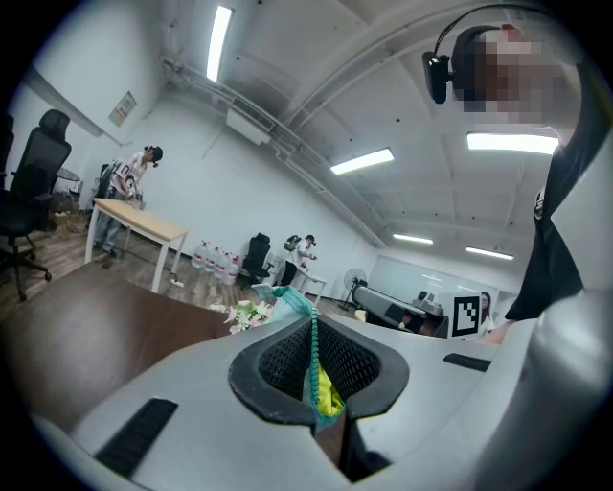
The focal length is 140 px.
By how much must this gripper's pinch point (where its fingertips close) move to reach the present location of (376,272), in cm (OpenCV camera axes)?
(267.4, 111.0, 553.6)

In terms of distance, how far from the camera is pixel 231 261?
2.535m

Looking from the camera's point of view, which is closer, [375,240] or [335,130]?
[335,130]

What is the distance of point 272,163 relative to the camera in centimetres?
313.4

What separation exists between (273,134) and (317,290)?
4.365 meters

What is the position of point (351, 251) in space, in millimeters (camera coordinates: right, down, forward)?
(1450, 254, 5137)

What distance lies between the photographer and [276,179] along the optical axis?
326.5 cm

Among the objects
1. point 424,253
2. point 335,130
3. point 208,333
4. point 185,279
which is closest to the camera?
point 208,333

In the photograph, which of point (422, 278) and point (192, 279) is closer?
point (192, 279)

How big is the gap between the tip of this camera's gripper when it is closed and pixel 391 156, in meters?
2.311

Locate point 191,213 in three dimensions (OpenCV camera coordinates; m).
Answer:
(-2.447, -0.636, 2.404)

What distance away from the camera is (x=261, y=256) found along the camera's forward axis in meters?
3.114

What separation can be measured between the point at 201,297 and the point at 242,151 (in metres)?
3.008

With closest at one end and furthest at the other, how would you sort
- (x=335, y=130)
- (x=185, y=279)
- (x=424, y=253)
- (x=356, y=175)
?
1. (x=185, y=279)
2. (x=335, y=130)
3. (x=356, y=175)
4. (x=424, y=253)

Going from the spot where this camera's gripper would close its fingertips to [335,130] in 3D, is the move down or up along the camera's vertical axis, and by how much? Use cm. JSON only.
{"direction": "up", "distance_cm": 240.4}

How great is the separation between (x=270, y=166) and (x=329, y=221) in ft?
7.362

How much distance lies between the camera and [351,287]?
15.940 ft

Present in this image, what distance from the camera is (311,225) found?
4.023 metres

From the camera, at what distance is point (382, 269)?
5.523 m

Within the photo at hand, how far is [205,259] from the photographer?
2503mm

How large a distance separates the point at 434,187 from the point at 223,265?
4.894m

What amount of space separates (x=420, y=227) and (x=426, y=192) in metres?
2.133

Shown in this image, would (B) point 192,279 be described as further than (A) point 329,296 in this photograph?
No

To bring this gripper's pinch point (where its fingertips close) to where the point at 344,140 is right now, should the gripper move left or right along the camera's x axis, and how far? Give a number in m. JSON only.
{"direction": "right", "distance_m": 0.689}

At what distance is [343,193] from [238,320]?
14.597ft

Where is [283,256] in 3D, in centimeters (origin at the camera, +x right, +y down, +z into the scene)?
(-72.9, 30.8, 372.4)

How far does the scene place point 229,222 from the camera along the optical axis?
2.868m
